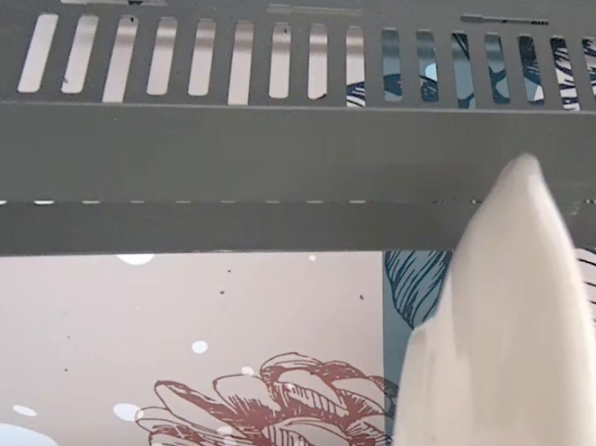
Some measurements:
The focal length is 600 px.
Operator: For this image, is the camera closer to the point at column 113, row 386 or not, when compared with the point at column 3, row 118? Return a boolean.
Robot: False
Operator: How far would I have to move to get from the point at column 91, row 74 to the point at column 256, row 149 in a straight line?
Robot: That's roughly 10.2 cm.
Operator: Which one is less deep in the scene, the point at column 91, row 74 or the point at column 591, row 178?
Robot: The point at column 591, row 178, by the look of it.
